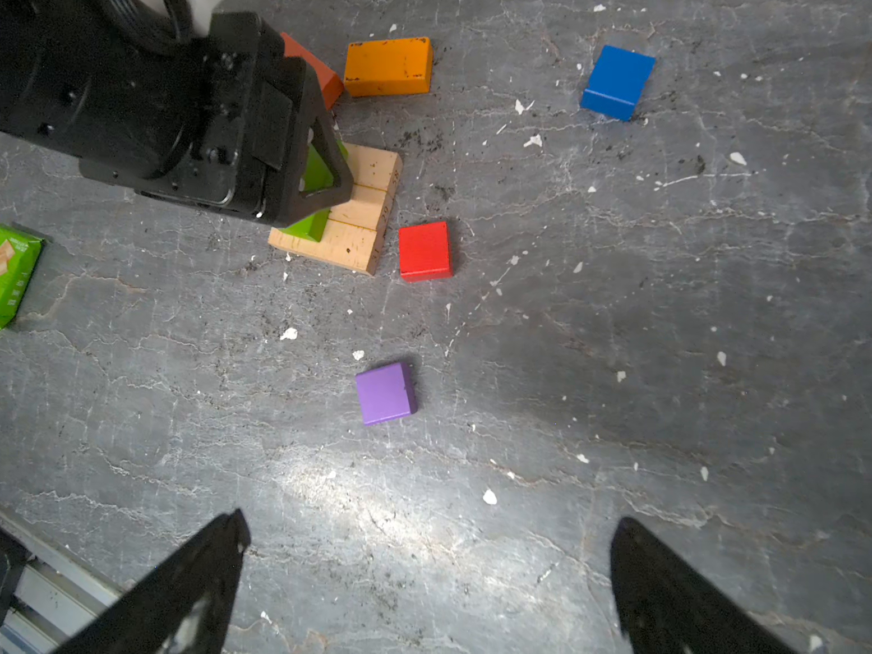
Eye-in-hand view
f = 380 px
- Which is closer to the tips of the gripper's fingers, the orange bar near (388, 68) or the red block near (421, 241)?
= red block
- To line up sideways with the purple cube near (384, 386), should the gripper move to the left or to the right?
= left
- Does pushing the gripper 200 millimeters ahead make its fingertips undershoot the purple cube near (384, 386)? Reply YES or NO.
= NO
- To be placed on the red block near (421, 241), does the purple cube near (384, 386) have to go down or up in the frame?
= up
